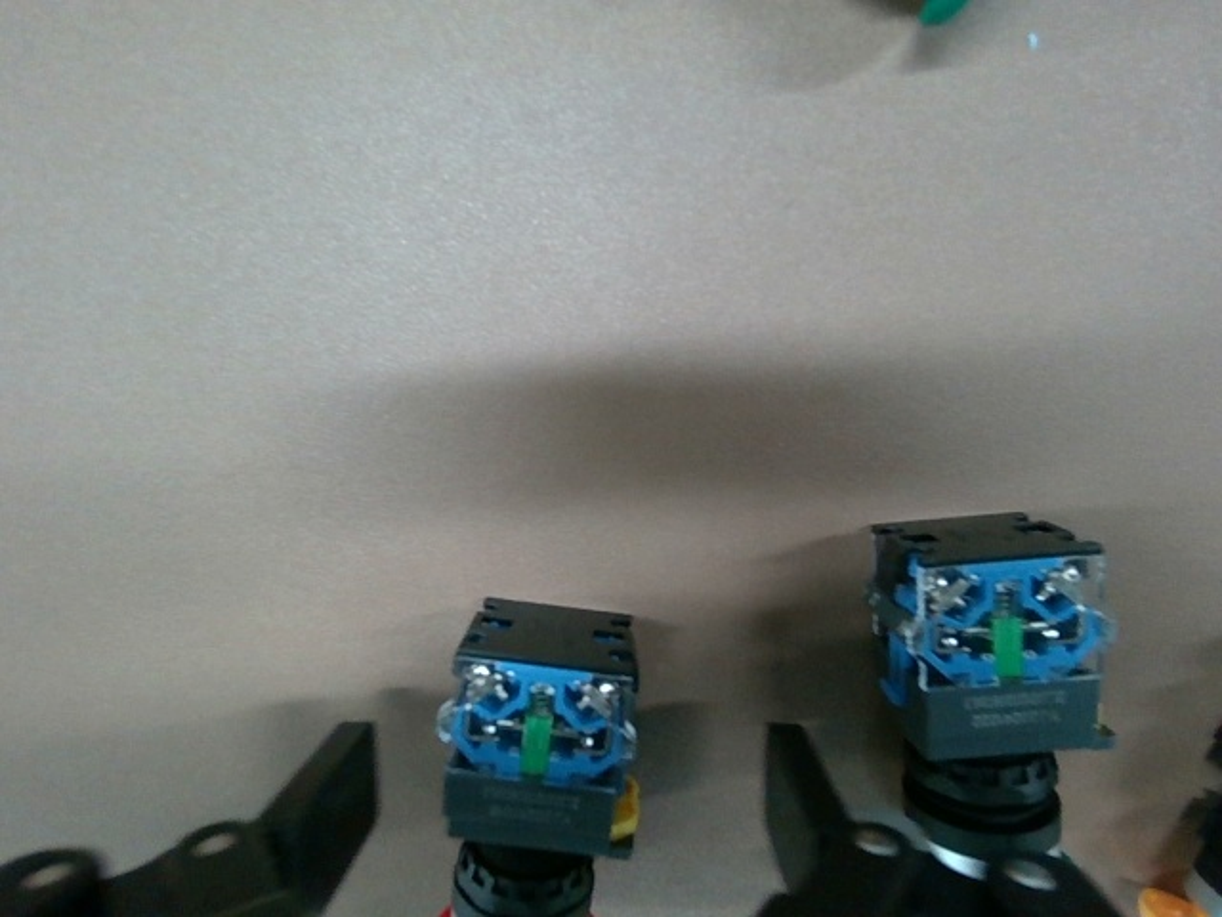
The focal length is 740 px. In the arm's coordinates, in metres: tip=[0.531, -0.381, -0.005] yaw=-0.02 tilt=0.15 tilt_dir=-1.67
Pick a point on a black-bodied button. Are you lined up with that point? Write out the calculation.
Black-bodied button: at (539, 734)
Going straight down, the gripper lands at: (570, 746)
Gap right in the picture ≈ -0.003 m
Gap up in the picture ≈ 0.019 m
Picture right, in the arm's axes = (cos(yaw), sin(yaw)) = (cos(-0.02), sin(-0.02)) = (1.000, -0.020)
Picture up, in the arm's axes = (-sin(yaw), cos(yaw)) = (0.020, 1.000)
Move = gap right * picture right + gap up * picture up = -0.003 * (1.000, -0.020) + 0.019 * (0.020, 1.000) = (-0.003, 0.019) m
Goal = tip + move = (0.531, -0.381) + (-0.003, 0.019) = (0.528, -0.362) m
Distance to move = sqrt((-0.003)^2 + 0.019^2) = 0.019 m
Lined up (within 0.02 m)? 0.019 < 0.02, so yes
